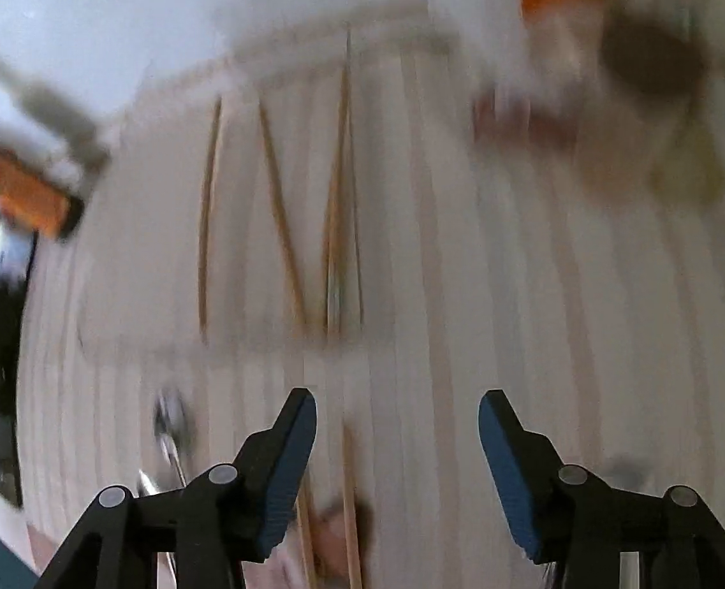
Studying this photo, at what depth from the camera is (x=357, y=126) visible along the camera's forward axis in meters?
0.293

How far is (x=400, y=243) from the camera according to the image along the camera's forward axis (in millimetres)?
256

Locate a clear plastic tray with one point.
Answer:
[132,340]

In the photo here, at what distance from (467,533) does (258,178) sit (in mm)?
301

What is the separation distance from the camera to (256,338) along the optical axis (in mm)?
270

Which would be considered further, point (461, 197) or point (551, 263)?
point (461, 197)

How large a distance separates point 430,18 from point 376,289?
232 mm

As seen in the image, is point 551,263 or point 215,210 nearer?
point 551,263

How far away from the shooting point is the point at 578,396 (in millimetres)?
198

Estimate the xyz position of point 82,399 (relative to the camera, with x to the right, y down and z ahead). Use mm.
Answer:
(-287, 103, 315)

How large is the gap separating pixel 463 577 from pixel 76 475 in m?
0.375

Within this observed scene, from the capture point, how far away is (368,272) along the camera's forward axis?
25.7cm

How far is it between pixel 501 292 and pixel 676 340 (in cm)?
12.0

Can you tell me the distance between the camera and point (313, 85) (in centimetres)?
32.2

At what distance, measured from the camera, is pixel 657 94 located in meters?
0.119

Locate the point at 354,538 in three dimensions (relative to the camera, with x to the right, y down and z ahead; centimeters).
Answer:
(-0.8, 15.2, 21.2)

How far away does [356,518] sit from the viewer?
0.709 ft
